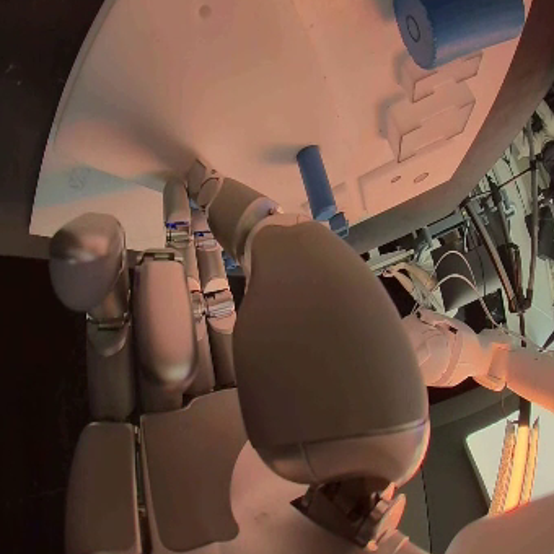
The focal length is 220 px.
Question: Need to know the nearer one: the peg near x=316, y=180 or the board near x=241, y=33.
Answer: the board

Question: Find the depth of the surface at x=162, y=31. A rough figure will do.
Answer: around 5 cm

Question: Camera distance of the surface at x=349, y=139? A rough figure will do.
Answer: around 15 cm

